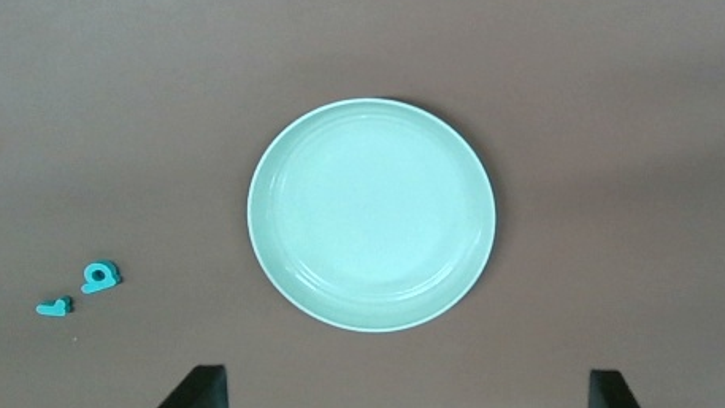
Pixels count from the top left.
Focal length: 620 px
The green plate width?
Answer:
About 19.9 cm across.
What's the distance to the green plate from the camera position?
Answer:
That's 51.4 cm.
